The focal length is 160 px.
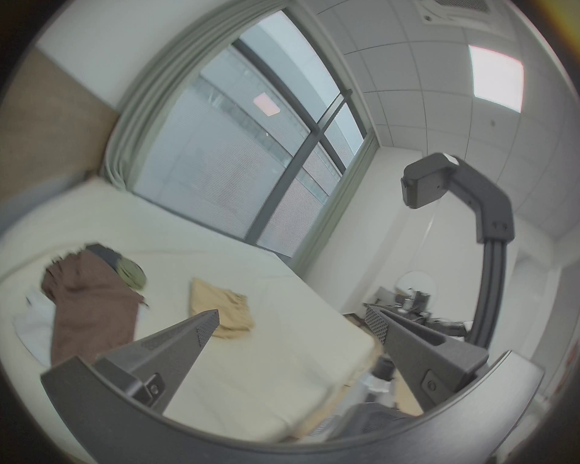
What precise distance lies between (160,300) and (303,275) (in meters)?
2.177

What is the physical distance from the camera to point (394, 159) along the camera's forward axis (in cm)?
223.2

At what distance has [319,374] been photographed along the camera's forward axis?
47.9 cm

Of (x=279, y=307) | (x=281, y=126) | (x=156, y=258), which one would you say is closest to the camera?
(x=156, y=258)

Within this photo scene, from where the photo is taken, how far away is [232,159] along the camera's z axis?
1.400 metres

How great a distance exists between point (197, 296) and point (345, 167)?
2.595m

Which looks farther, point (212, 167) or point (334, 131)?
point (334, 131)

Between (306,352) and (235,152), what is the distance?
1.638 metres

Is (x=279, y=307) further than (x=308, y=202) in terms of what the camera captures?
No

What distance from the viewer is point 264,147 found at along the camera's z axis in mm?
1548

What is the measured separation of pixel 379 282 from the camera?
7.817ft

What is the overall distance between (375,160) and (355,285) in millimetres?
2123

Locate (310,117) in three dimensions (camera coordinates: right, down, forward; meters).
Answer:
(0.247, -1.369, 1.621)

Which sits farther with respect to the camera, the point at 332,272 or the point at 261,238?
the point at 332,272

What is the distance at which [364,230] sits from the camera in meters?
2.203

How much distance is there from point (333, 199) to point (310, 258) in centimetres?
93.4

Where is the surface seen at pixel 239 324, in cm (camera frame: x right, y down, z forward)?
(-17.7, 32.8, 49.5)

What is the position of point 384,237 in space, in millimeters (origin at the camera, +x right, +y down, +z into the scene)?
(1327, 79, 2011)

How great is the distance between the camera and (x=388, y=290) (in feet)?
6.722

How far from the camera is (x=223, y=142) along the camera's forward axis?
127.2 cm

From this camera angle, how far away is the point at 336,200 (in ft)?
7.350

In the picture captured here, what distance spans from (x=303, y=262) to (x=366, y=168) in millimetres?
1915

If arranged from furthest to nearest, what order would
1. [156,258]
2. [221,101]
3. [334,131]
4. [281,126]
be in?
[334,131], [281,126], [221,101], [156,258]
